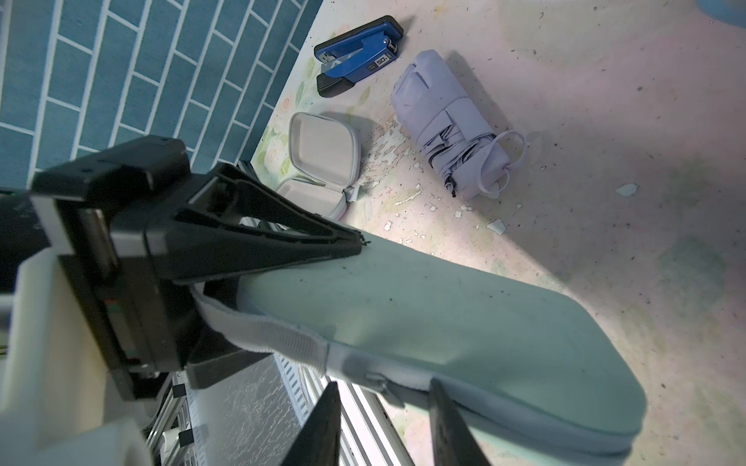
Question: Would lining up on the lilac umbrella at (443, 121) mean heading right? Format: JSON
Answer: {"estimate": true}

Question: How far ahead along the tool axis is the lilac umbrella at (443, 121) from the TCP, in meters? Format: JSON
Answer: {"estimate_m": 0.222}

